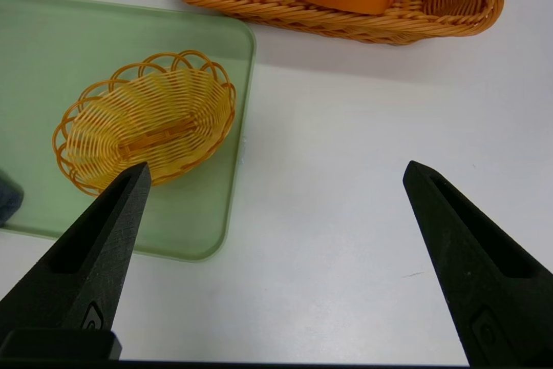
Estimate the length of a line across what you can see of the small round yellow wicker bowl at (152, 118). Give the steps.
Real span ≈ 18.7 cm
Edges: (62, 171), (228, 78)
Span in pixels = √((228 − 62)² + (171 − 78)²) = 190 px
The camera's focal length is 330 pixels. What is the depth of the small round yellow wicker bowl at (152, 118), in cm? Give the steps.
Depth = focal length × real span / span in pixels = 330 × 18.7 / 190 = 32.5 cm
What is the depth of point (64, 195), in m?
0.363
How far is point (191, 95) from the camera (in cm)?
34.9
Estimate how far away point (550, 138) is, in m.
0.353
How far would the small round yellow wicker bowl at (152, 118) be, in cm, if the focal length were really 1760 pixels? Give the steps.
Depth = focal length × real span / span in pixels = 1760 × 18.7 / 190 = 173.2 cm
